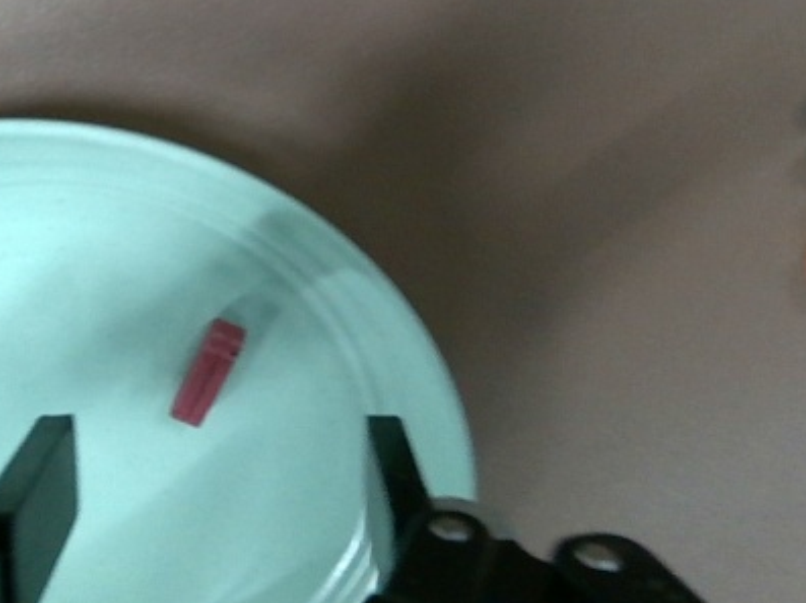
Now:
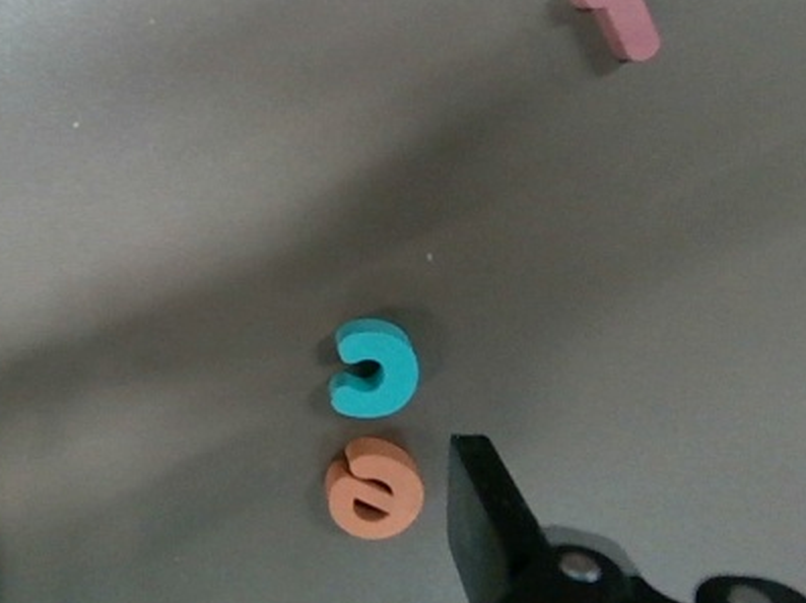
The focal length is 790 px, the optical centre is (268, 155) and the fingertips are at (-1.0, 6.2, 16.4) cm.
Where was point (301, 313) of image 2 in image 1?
[781, 75]
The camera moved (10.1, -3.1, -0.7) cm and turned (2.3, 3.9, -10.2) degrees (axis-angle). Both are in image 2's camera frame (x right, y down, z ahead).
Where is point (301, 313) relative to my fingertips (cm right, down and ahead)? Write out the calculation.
In image 1: (781, 75)
Lens distortion: small
With the camera's turn undone = (781, 75) rotated by (-2.3, -3.9, 10.2) degrees = (710, 193)
Disparity in x = 710 - 301 = 409 px
Pixels from centre = 710 - 268 = 442 px
Depth = (focal length * move right - pixels from centre * move ahead) / disparity = (790 * 10.1 - 442 * (-0.7)) / 409 = (7979 - (-309.4)) / 409 = 8288.4 / 409 = 20.3 cm
Right of the camera = (x - centre x) * depth / focal length = (301 - 268) * 20.3 / 790 = 0.8 cm
Down from the camera = (y - centre y) * depth / focal length = (313 - 155) * 20.3 / 790 = 4.1 cm
From the fingertips = (right, down, depth) - fingertips = (0.8, 4.1, 20.3) - (-1.0, 6.2, 16.4) = (1.8, -2.1, 3.9) cm
Between the fingers? no
